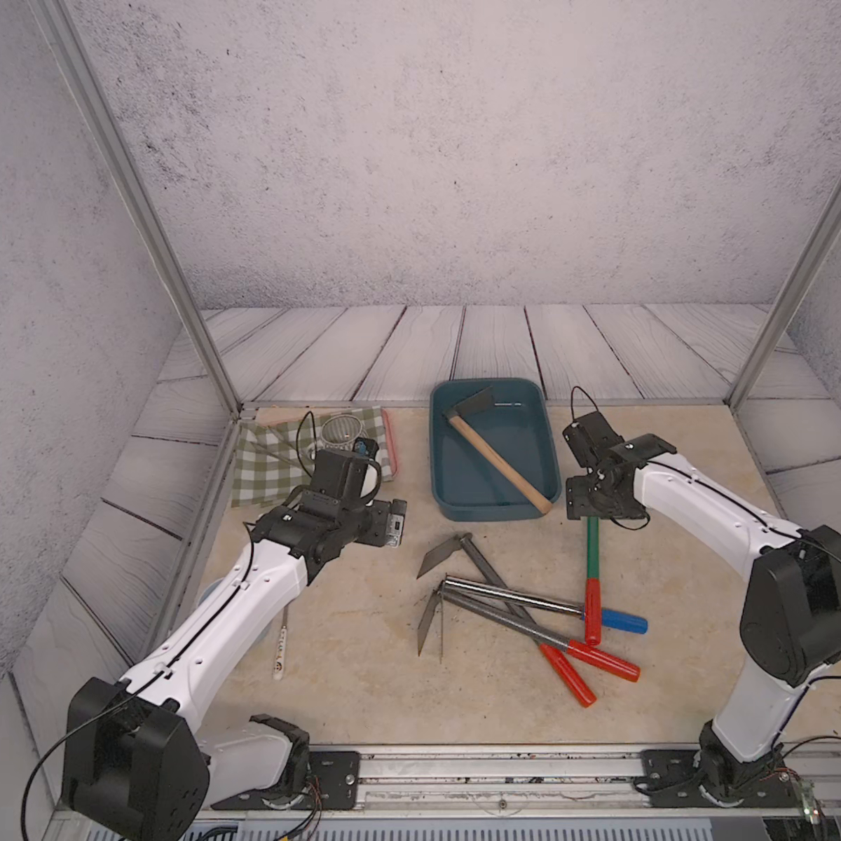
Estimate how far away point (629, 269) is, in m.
1.020
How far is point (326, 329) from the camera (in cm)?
112.4
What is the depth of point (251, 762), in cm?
57.3
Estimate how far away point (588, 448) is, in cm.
74.0
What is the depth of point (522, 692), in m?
0.830
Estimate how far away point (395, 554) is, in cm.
97.6
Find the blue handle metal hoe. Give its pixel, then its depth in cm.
(623, 621), 86.7 cm
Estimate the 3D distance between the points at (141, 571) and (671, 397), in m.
1.174
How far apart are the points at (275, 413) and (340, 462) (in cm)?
69.4
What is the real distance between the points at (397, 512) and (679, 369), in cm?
79.2
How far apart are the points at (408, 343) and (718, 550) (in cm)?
77.3
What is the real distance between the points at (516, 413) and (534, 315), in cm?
22.4
